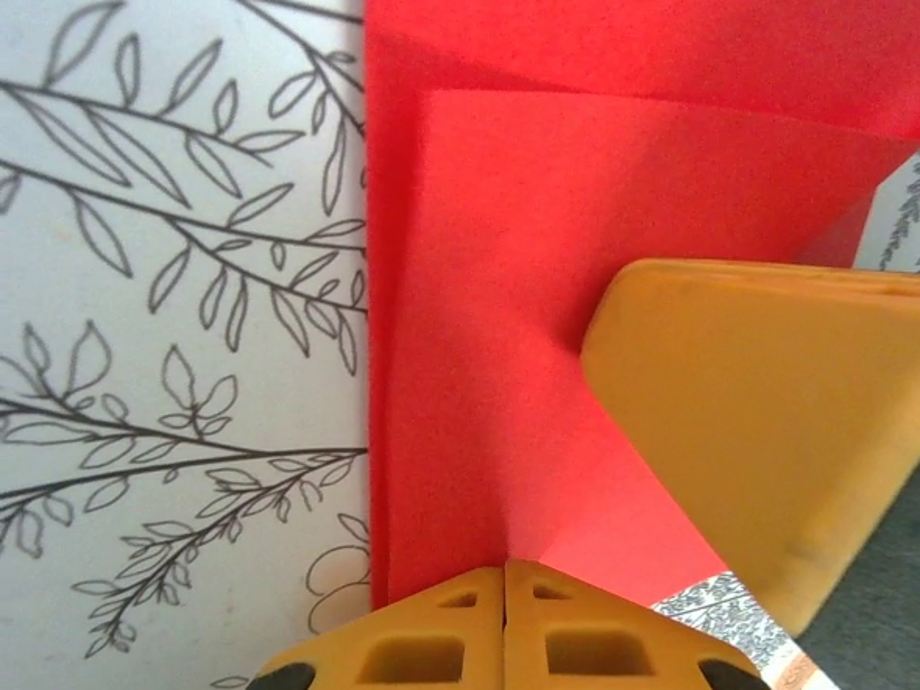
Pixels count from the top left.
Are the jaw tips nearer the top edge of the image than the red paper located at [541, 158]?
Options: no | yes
no
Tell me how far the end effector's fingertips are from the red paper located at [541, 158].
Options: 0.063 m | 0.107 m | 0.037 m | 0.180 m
0.063 m
